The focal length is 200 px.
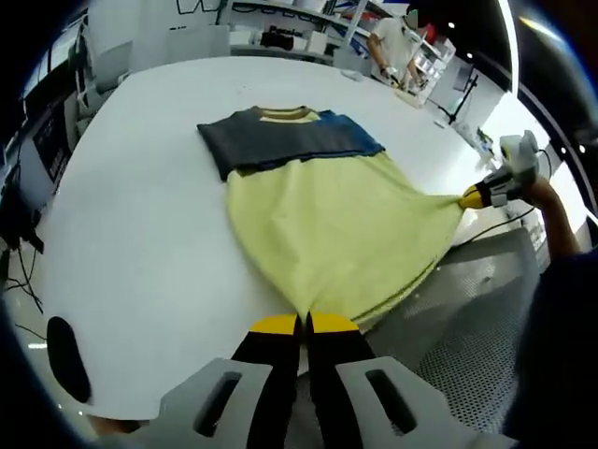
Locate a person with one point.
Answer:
[392,42]

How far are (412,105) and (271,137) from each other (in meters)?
1.283

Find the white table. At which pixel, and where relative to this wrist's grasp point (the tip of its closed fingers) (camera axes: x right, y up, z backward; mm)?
(140, 234), offset (-185, 39, -47)

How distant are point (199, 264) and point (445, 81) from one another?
5.676 m

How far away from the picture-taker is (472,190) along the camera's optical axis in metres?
0.260

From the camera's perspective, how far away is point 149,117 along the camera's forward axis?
11.24 inches

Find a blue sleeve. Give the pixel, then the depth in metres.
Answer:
(363, 137), 0.395 metres

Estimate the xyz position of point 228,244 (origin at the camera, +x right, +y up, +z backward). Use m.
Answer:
(-0.080, -0.021, -0.200)

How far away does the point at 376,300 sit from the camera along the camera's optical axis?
0.171 m

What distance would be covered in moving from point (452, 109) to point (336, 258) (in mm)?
2373

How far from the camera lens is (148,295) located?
5.61 inches

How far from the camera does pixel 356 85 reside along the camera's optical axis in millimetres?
809

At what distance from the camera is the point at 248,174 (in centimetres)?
25.6

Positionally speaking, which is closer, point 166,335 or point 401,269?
point 166,335

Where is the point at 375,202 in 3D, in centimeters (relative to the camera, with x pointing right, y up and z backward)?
(11.2, 3.4, -29.6)

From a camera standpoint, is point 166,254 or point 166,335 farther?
point 166,254

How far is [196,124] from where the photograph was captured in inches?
11.78

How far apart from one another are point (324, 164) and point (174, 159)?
0.789 feet

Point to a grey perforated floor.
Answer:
(467, 337)

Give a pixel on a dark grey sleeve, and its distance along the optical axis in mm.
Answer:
[217, 145], 260 mm

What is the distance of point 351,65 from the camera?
1106 millimetres

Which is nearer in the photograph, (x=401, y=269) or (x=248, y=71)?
(x=401, y=269)
